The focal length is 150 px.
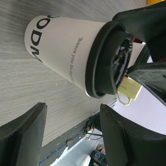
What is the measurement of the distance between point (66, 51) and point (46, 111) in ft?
0.215

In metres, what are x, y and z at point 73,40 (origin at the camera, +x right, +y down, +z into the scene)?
(-0.010, -0.044, 0.159)

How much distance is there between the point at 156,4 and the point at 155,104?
0.771 meters

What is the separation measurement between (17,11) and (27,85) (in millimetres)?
110

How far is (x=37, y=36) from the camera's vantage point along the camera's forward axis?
188mm

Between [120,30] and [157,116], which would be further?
[157,116]

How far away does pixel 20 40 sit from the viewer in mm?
198

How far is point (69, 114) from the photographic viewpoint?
0.437m

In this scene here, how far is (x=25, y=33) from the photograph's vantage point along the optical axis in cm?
20.0

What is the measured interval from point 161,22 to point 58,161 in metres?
0.496

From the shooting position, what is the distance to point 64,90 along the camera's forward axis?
353mm

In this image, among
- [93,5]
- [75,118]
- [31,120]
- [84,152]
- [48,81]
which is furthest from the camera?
[84,152]

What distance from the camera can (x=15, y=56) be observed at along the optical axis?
0.202 meters

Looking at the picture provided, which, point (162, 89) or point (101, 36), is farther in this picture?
point (162, 89)

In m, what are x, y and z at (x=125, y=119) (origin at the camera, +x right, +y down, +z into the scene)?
(0.027, 0.024, 0.100)

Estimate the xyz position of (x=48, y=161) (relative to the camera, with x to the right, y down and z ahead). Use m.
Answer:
(-0.101, 0.231, 0.435)

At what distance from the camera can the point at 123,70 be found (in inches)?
7.70

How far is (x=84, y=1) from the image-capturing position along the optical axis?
28.1 centimetres

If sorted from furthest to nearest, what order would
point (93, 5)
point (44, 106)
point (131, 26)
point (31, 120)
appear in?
point (93, 5) → point (131, 26) → point (44, 106) → point (31, 120)

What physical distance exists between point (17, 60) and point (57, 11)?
0.098 metres

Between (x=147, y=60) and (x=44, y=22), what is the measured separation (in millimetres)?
251

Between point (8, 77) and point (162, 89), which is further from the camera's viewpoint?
point (8, 77)

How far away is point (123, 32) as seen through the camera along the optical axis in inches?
6.28
